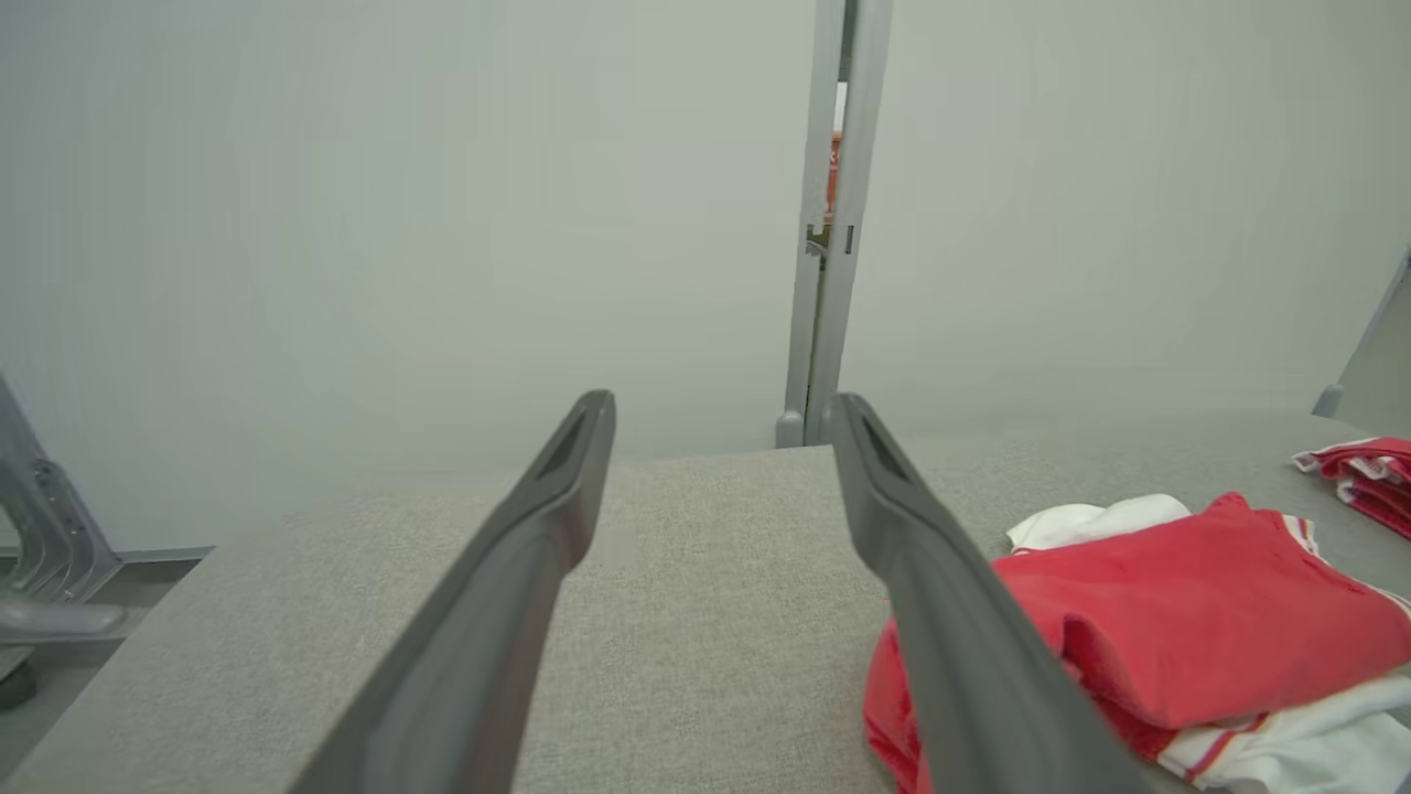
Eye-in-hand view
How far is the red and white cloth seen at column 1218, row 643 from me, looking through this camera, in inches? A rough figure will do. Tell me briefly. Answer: Its depth is about 9 in.
